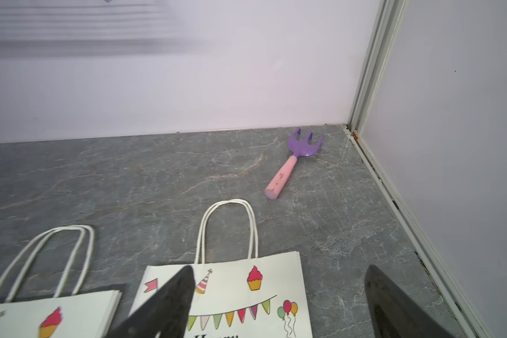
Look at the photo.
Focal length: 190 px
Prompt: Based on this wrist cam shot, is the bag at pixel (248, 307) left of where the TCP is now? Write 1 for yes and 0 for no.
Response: 1

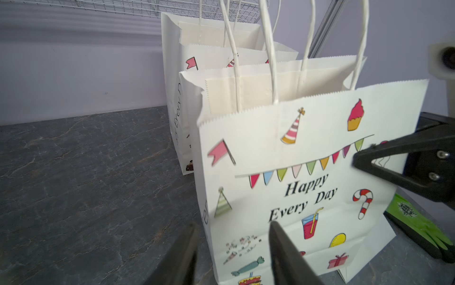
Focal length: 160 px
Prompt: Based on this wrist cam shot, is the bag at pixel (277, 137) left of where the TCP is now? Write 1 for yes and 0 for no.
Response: 0

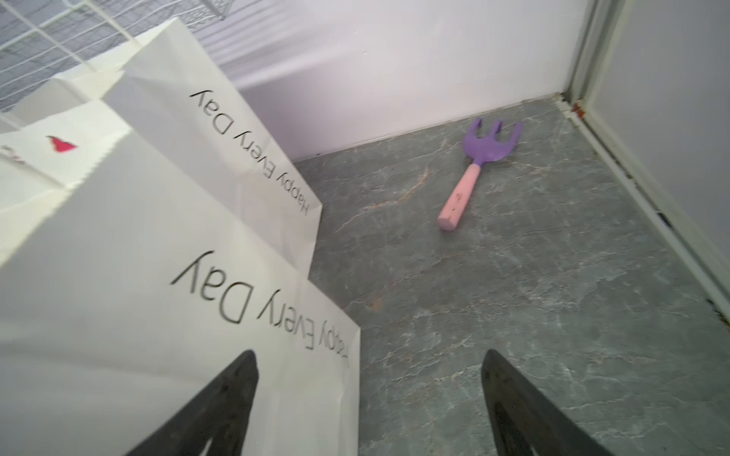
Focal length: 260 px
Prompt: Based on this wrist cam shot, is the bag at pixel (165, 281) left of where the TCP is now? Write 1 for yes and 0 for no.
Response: 1

